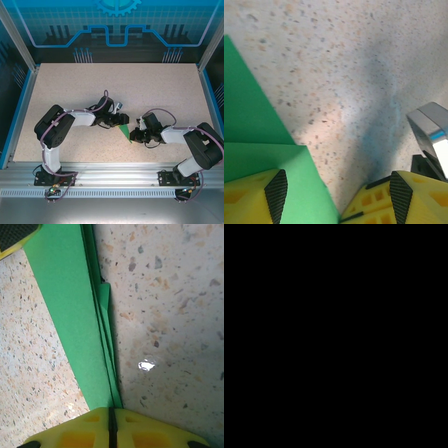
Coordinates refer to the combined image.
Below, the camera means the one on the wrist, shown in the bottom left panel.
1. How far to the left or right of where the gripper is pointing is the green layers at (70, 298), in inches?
left 0.7 in
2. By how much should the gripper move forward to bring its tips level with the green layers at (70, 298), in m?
0.024 m
